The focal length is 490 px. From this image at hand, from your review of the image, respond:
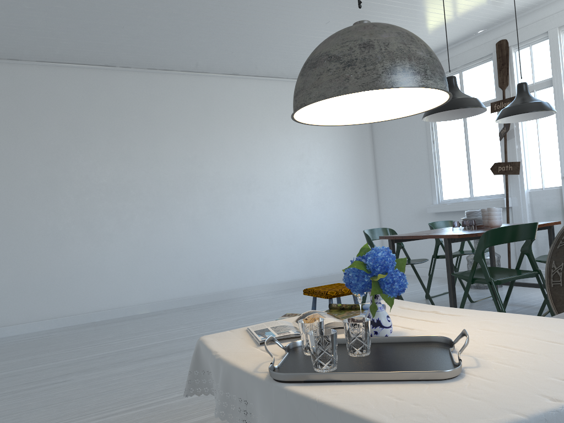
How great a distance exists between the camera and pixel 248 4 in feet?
18.2

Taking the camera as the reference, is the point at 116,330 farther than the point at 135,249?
No

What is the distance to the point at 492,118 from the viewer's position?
283 inches

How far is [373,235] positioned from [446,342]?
4.29m

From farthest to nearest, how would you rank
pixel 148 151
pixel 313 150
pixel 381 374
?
pixel 313 150 > pixel 148 151 > pixel 381 374

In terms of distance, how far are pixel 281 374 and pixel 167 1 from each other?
4.93 metres

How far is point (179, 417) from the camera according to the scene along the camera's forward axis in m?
3.11

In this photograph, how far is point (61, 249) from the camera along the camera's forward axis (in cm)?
677

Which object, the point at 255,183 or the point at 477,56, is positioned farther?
the point at 255,183

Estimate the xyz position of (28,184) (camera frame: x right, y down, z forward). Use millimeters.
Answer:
(-3431, -482, 6621)

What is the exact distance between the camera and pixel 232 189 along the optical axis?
8.04 metres

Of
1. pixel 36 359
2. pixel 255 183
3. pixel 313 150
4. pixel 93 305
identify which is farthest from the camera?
pixel 313 150

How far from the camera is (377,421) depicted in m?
1.14

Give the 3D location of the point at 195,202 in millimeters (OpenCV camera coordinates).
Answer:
(-1372, -284, 7726)

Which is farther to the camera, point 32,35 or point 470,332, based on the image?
point 32,35

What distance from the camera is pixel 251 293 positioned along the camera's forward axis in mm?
8096

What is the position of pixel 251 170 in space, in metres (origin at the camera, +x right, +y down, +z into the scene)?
(-0.51, -0.84, 8.21)

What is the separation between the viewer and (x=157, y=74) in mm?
7528

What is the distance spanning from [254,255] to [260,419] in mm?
6621

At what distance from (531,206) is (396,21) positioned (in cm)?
312

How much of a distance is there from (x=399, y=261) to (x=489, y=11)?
19.2 ft

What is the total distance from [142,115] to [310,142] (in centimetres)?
299

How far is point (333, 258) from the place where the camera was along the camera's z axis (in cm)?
893
